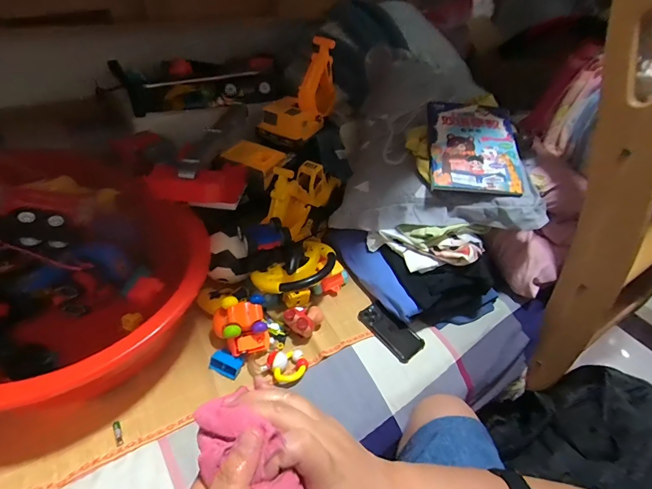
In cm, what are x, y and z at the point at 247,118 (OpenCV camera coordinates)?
(-25.4, -41.0, 115.2)

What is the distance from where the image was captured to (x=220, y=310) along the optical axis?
2.348 ft

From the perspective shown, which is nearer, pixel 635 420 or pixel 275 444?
pixel 275 444

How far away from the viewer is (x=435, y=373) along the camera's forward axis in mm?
743

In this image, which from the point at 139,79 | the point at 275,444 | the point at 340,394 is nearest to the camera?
the point at 275,444

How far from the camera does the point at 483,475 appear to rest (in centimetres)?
33.0

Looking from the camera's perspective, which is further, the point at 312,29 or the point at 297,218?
the point at 312,29

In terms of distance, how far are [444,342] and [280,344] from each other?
0.354 meters

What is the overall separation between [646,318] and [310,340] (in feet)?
6.409

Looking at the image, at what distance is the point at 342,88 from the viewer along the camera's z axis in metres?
1.317

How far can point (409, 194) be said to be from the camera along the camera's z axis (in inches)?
31.89

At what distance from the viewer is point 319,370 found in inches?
27.18

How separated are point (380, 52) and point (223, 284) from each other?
0.931m

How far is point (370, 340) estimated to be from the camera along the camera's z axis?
2.499ft

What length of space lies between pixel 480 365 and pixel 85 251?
2.970 ft

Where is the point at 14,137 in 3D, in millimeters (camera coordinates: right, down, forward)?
(-957, -330, 1089)

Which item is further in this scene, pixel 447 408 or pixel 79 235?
pixel 79 235

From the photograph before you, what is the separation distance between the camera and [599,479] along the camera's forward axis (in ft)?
2.818

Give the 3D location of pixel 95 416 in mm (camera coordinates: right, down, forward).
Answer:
(-387, 290, 596)

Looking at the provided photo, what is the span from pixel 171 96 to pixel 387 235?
0.922 m

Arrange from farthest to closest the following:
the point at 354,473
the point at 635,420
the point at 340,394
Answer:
1. the point at 635,420
2. the point at 340,394
3. the point at 354,473

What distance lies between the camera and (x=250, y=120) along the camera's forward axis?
45.44 inches

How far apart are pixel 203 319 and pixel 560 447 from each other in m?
0.938
